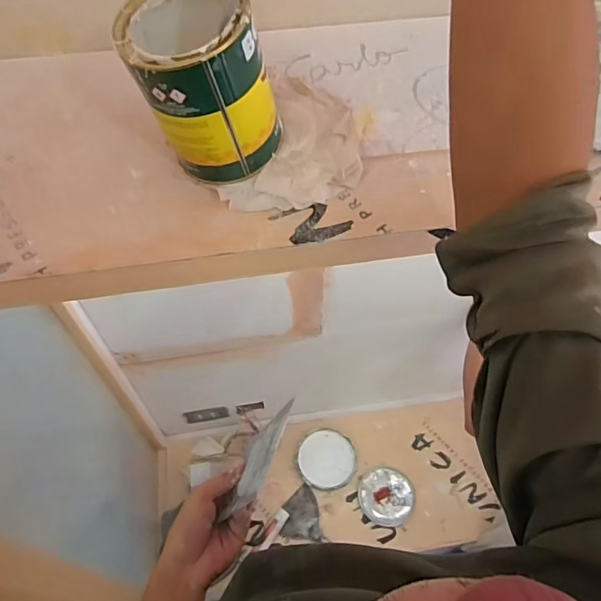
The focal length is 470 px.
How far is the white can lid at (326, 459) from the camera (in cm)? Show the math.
Edge pixels: (326, 428), (326, 491)
Physical size ≈ 18.1 cm
Size in pixels = 491 − 428 = 63 px
Distance = focal length × physical size / size in pixels = 470 × 18.1 / 63 = 135.0 cm
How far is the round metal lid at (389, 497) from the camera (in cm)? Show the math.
Edge pixels: (386, 467), (386, 527)
Physical size ≈ 16.6 cm
Size in pixels = 527 − 467 = 60 px
Distance = focal length × physical size / size in pixels = 470 × 16.6 / 60 = 130.0 cm
